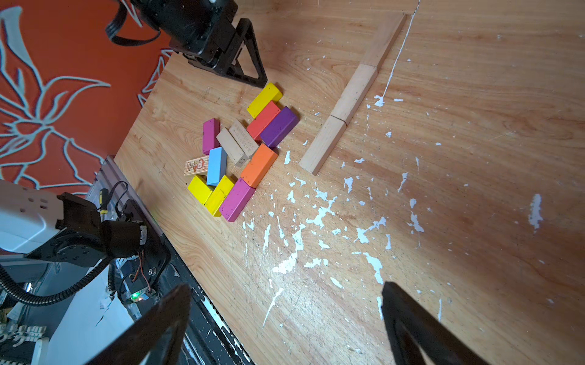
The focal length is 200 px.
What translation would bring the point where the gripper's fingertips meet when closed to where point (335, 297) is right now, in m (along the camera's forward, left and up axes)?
(0.137, -0.055, -0.075)

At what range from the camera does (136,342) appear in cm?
6.4

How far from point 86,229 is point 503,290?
0.50m

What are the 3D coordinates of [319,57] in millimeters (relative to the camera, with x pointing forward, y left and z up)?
(324, -53, 178)

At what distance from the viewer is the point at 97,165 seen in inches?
21.93

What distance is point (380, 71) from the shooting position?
0.27 meters

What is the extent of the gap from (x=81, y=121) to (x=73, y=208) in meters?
0.31

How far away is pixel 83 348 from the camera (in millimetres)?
403

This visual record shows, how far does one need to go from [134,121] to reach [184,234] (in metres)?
0.37

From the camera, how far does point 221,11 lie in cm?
23.7

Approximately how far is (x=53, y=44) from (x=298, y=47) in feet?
1.67

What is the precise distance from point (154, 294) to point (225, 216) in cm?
19.9

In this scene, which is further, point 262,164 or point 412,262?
point 262,164

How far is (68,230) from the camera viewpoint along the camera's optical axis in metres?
0.28

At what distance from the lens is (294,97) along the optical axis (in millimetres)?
328

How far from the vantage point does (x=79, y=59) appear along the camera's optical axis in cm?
45.7

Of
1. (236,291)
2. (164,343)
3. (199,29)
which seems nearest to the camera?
(164,343)

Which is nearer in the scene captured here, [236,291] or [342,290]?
[342,290]

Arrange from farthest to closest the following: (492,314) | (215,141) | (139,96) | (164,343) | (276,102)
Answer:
1. (139,96)
2. (215,141)
3. (276,102)
4. (492,314)
5. (164,343)

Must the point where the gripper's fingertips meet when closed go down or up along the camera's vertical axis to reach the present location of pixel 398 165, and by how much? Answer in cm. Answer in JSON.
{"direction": "up", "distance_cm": 6.4}

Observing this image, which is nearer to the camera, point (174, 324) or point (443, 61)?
point (174, 324)

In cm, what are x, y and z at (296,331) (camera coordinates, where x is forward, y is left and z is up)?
(24.2, -1.2, -17.0)

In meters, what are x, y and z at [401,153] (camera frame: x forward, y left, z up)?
(0.237, -0.134, 0.026)

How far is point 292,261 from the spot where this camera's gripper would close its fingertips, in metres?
0.18

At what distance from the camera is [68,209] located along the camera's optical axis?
0.30 meters

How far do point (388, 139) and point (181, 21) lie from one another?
10.49 inches

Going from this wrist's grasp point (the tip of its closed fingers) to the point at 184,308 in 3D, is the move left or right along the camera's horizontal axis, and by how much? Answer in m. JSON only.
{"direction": "left", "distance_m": 0.046}
